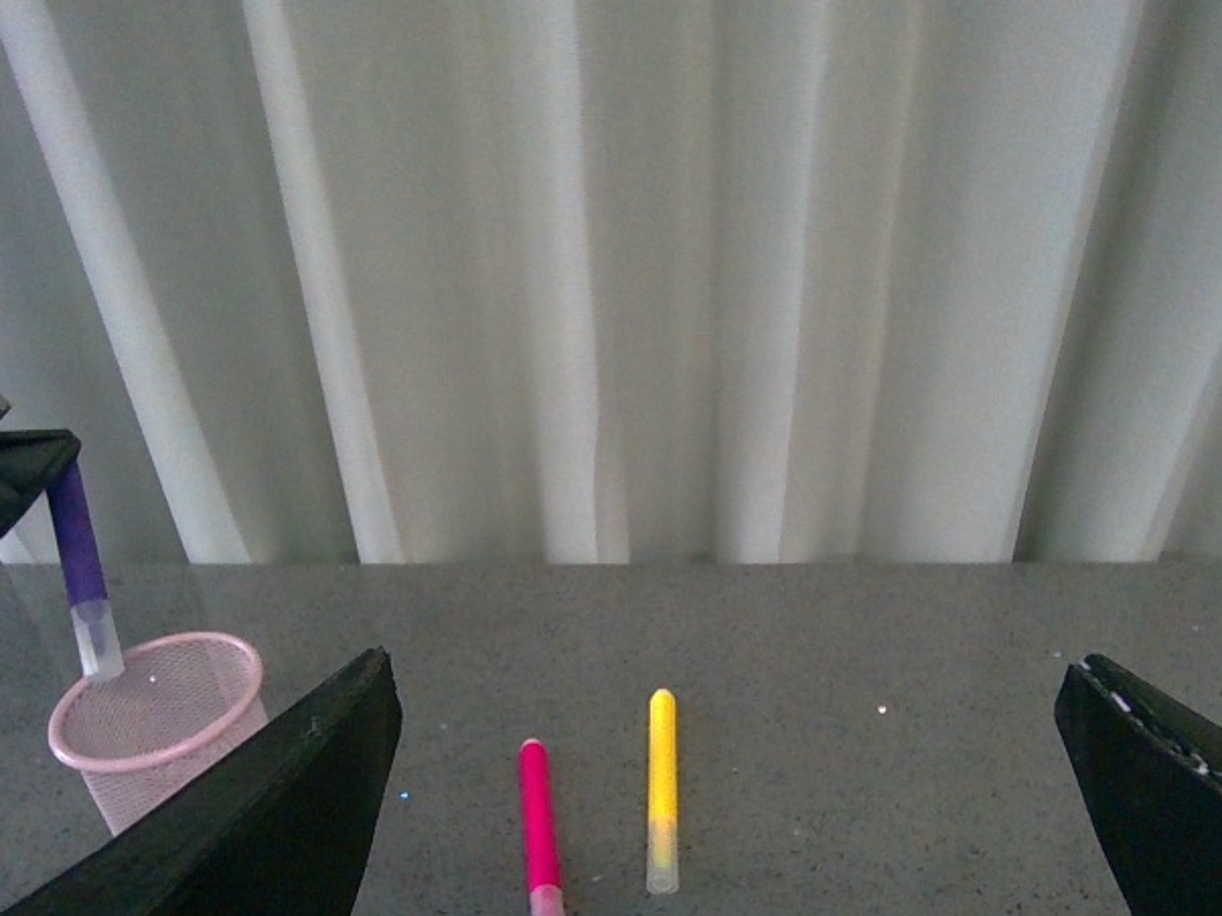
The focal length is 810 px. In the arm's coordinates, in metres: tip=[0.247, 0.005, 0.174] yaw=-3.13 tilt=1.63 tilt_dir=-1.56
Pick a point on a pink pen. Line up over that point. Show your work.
Pink pen: pixel (533, 760)
Spot straight below the gripper: below the image
Offset right in the image ≈ -0.082 m
Offset up in the image ≈ 0.254 m
Image right, in the arm's axes = (cos(yaw), sin(yaw)) = (cos(-3.13), sin(-3.13)) = (-1.000, -0.012)
Image up, in the arm's axes = (-sin(yaw), cos(yaw)) = (0.012, -1.000)
Move = offset right · image right + offset up · image up = -0.082 · (-1.000, -0.012) + 0.254 · (0.012, -1.000) = (0.085, -0.253) m
Goal = tip + move = (0.247, 0.005) + (0.085, -0.253) = (0.332, -0.248) m
Distance to move = √(0.085² + (-0.253)²) = 0.267 m
Already lined up (within 0.02 m)? 0.267 ≥ 0.02, so no
